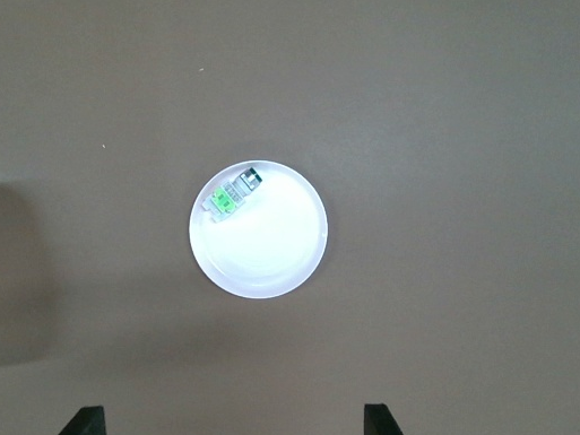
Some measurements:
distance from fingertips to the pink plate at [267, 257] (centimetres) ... 44
